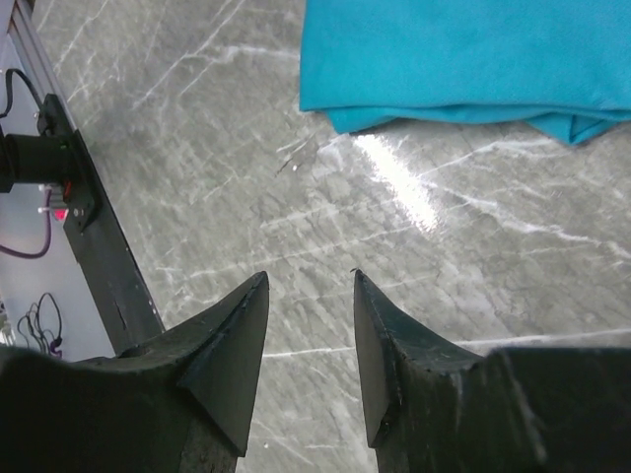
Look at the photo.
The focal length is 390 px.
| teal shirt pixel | x=434, y=64 |
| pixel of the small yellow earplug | Not found |
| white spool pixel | Not in frame |
